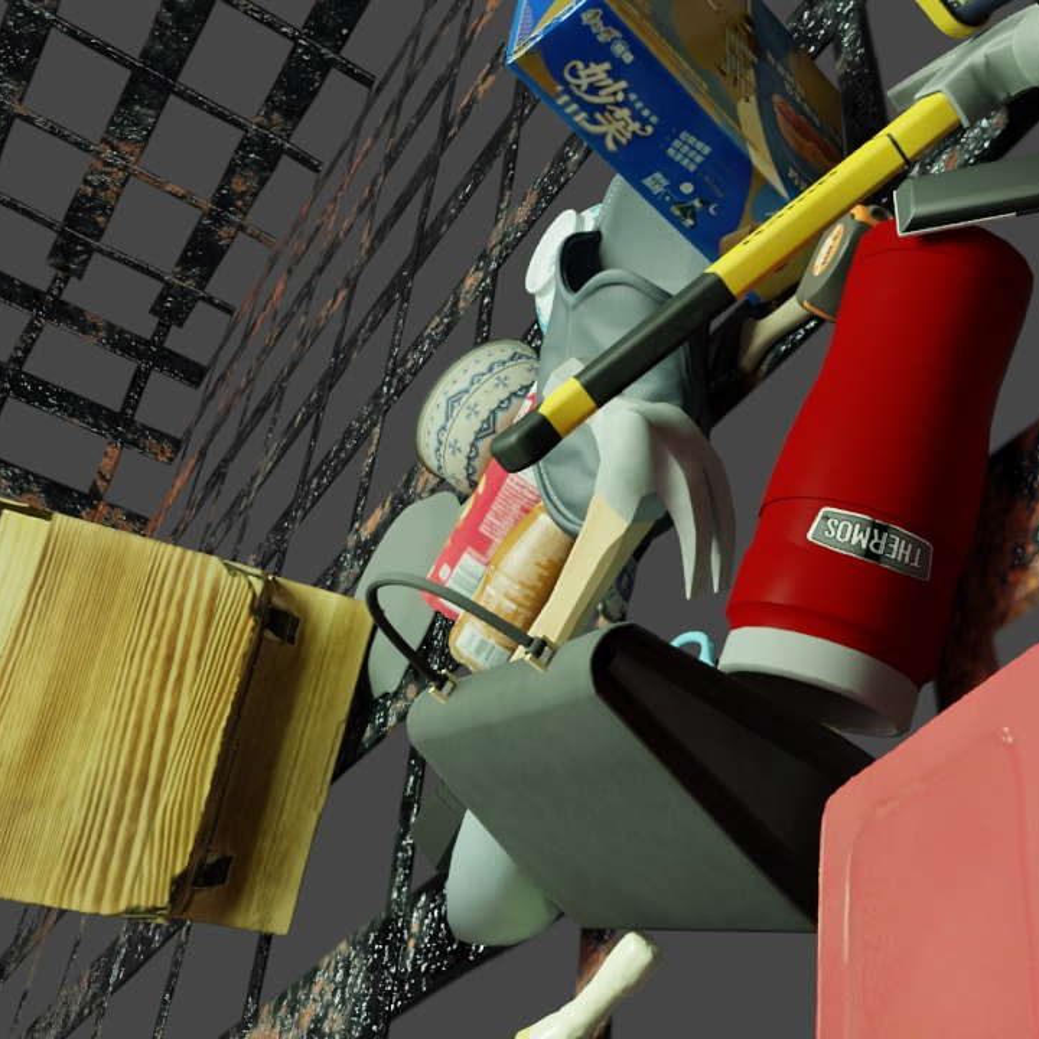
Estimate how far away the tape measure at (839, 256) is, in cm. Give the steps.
Opposite edges: (868, 206), (811, 314)
Physical size parallel to the image plane: about 6.2 cm
Size in pixels = sqrt((868 - 811)^2 + (314 - 206)^2) = 122 px
Focal length: about 1320 px
Distance = focal length * physical size / size in pixels = 1320 * 6.2 / 122 = 67.1 cm
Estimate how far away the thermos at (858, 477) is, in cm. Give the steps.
Opposite edges: (972, 228), (808, 717)
Physical size parallel to the image plane: about 21.2 cm
Size in pixels = sqrt((972 - 808)^2 + (717 - 228)^2) = 516 px
Distance = focal length * physical size / size in pixels = 1320 * 21.2 / 516 = 54.2 cm
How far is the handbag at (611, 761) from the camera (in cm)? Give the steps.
Opposite edges: (414, 702), (817, 925)
Physical size parallel to the image plane: about 19.0 cm
Size in pixels = sqrt((817 - 414)^2 + (925 - 702)^2) = 461 px
Distance = focal length * physical size / size in pixels = 1320 * 19.0 / 461 = 54.4 cm
